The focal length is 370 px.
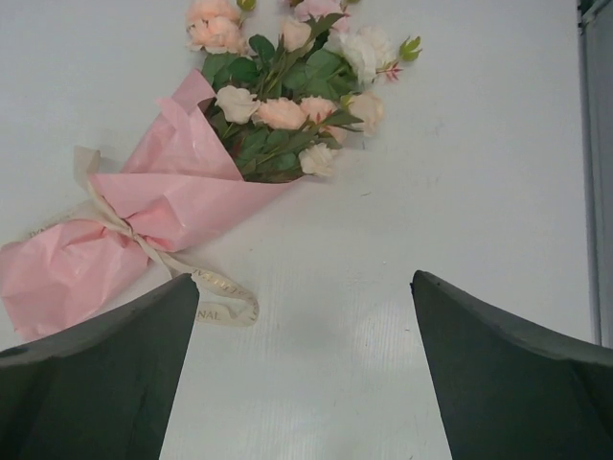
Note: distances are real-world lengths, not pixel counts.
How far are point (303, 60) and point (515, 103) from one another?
1.053 ft

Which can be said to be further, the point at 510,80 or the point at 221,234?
the point at 510,80

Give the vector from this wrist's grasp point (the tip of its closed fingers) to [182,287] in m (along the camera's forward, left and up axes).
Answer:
(-0.018, 0.042, -0.002)

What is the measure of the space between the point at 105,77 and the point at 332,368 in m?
0.51

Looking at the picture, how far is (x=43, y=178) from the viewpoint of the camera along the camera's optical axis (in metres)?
0.49

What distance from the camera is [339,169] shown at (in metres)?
0.51

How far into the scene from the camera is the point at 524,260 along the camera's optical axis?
1.611ft

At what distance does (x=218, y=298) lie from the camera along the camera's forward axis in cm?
46.2

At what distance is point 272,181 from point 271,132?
2.30 inches

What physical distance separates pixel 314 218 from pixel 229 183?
136 millimetres

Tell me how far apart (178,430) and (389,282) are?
31.0 cm

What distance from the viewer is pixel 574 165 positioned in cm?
52.6

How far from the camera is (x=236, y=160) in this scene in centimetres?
45.3

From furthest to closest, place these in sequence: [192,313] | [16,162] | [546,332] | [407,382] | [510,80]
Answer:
[510,80] > [16,162] > [407,382] > [192,313] > [546,332]

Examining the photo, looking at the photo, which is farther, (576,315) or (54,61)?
(54,61)

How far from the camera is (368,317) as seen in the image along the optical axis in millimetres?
468

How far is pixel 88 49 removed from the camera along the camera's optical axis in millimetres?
538

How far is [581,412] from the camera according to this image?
0.06 meters

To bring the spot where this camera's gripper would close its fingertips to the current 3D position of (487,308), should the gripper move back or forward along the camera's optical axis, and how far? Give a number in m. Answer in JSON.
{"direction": "back", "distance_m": 0.048}

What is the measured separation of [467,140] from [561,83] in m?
0.18

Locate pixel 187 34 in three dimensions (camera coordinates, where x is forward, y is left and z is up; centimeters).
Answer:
(54.7, 17.2, 29.0)

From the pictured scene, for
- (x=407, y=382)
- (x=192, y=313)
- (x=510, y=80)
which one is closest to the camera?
(x=192, y=313)

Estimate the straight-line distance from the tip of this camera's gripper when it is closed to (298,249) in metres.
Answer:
0.33

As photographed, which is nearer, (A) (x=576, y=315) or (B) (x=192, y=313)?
(B) (x=192, y=313)

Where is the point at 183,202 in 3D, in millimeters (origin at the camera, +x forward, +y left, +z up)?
(387, 126, 30)

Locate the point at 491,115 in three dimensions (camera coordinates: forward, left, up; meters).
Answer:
(0.537, -0.272, 0.168)

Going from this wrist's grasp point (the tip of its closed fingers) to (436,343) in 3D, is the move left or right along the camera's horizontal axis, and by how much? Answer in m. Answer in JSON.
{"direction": "right", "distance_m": 0.045}
